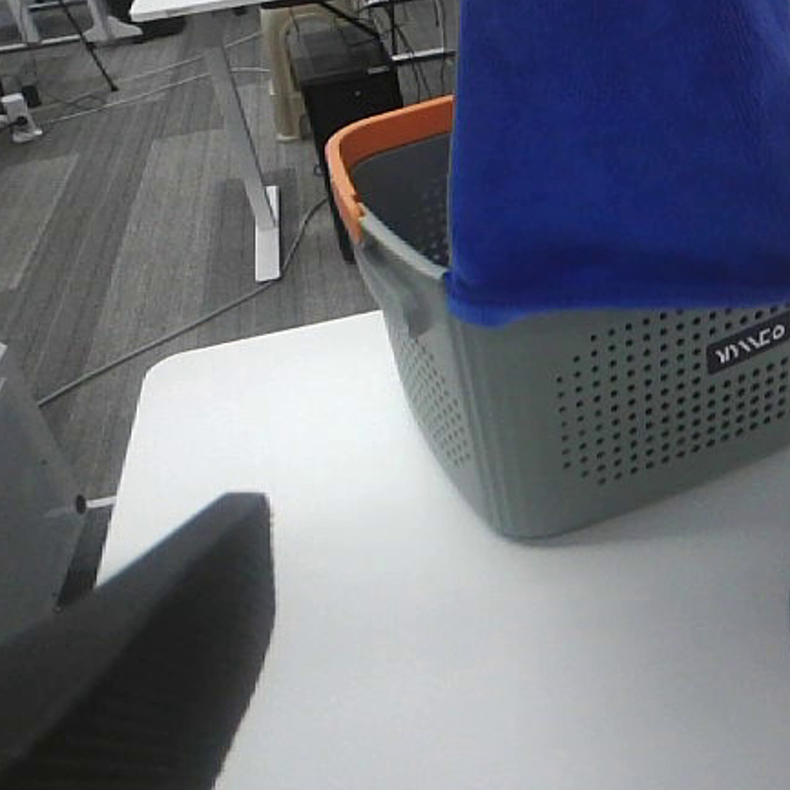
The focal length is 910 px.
> If the robot picked up the towel seen at <643, 117> and carried it over to the grey perforated basket seen at <679, 409>, would it move up or down in the image?
Options: down | up
down
> which direction should the gripper slide sideways so it gets farther from the grey perforated basket seen at <679, 409>?
Options: left | right
left
> Name the horizontal side of the gripper, as seen in the picture, where the towel seen at <643, 117> is.
Options: left | right
right
